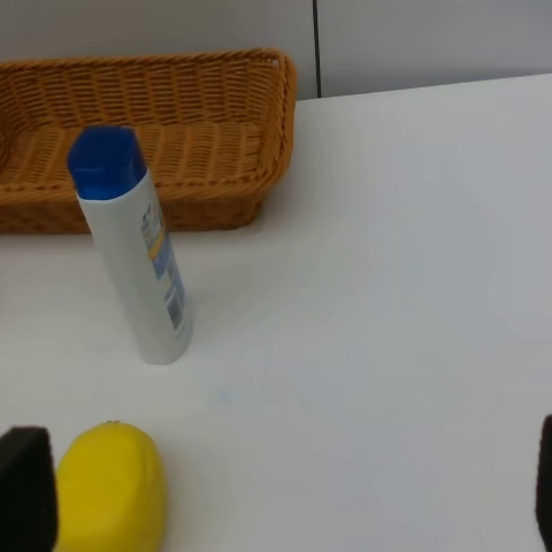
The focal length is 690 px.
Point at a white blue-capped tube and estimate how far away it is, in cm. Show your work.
Pixel: (136, 253)
Endpoints: (101, 254), (167, 232)
Size in the image = √((167 - 101)² + (254 - 232)²) = 70 px
True size ≈ 4.2 cm
Distance = focal length · true size / size in the image = 690 · 4.2 / 70 = 41.4 cm
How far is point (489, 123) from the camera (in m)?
0.616
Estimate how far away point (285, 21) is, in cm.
64.0
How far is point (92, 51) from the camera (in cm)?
67.0
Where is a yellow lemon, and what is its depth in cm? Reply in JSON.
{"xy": [113, 488], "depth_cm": 35.7}
